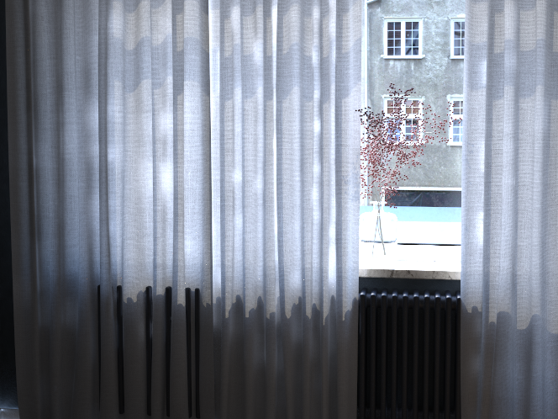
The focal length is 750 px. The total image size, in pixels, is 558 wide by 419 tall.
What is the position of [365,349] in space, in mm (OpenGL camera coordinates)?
(390, -625, -3346)

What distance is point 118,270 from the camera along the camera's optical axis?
345 cm

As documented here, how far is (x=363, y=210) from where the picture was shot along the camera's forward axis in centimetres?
357

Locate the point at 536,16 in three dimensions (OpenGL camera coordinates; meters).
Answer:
(1.05, 0.78, -2.97)

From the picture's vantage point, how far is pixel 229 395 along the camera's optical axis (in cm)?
337

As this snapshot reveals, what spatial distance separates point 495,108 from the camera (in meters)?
2.99

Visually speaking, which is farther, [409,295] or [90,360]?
[90,360]

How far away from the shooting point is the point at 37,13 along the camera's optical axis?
341 cm

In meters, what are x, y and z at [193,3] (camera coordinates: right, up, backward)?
(-0.37, 0.90, -3.26)

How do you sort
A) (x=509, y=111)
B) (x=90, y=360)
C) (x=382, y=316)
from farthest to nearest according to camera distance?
(x=90, y=360)
(x=382, y=316)
(x=509, y=111)

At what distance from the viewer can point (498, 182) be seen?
3.02 meters

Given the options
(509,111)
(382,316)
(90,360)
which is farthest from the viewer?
(90,360)

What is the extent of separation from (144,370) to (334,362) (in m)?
0.88

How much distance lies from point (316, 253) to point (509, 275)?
82cm

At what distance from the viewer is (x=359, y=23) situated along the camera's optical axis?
3.12 m

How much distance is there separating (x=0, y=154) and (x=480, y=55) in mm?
2298

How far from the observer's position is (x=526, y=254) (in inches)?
120

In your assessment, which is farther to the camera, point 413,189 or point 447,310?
point 413,189

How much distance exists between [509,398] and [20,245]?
2.28 metres

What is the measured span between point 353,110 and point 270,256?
0.72m

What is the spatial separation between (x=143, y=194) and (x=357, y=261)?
1.01 m

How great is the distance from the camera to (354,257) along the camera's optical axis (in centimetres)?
322

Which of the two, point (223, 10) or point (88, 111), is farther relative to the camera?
point (88, 111)
